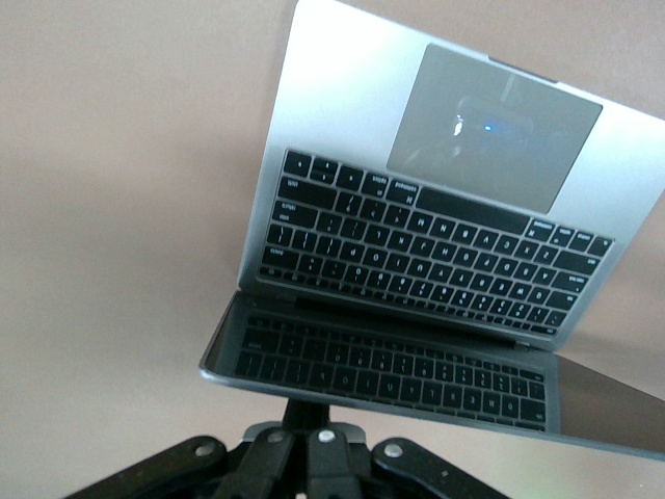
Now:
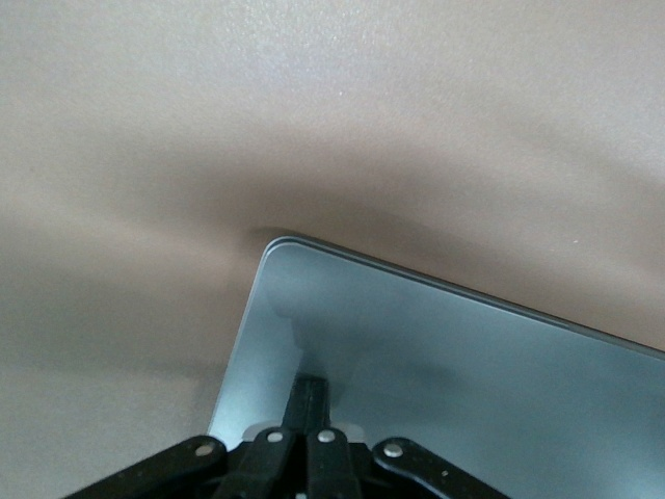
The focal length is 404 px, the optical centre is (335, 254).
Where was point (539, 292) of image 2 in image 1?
[467, 35]
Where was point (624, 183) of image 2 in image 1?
out of view
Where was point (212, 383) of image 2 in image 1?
[266, 112]
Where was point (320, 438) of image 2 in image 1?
on the gripper
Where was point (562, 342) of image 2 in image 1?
[484, 69]
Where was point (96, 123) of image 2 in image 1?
out of view
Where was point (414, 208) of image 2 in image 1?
out of view
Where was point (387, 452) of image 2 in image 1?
on the gripper
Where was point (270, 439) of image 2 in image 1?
on the gripper
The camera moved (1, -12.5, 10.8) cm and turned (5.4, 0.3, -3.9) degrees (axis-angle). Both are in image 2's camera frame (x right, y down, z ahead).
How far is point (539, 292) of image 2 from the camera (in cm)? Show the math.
Same point in image 1: (467, 35)
Lens distortion: small
Corrected for the turn = (467, 35) rotated by (-5.4, -0.3, 3.9) degrees = (472, 91)
Disparity in y = 91 - 292 = -201 px
Pixels from centre = 91 - 254 = -163 px
Depth = (focal length * move down - pixels from centre * move ahead) / disparity = (404 * (-12.5) - (-163) * 10.8) / (-201) = (-5050 - (-1760.4)) / (-201) = -3289.6 / (-201) = 16.4 cm
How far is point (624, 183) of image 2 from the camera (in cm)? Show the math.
Same point in image 1: out of view, so can't triangulate
Depth ~ 14.7 cm
